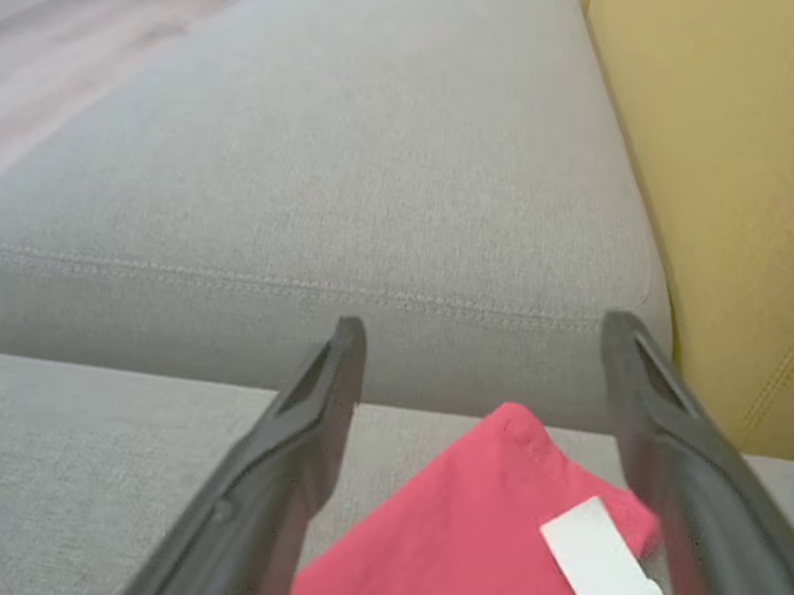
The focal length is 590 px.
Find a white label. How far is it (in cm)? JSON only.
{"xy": [599, 564], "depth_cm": 21.2}
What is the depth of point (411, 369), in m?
0.413
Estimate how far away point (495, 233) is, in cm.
44.3
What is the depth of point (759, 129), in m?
0.398
